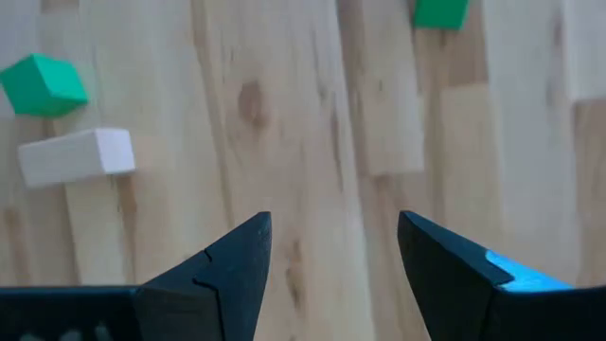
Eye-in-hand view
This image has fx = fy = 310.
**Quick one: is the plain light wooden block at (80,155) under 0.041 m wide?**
yep

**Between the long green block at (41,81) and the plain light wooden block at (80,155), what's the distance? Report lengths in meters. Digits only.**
0.054

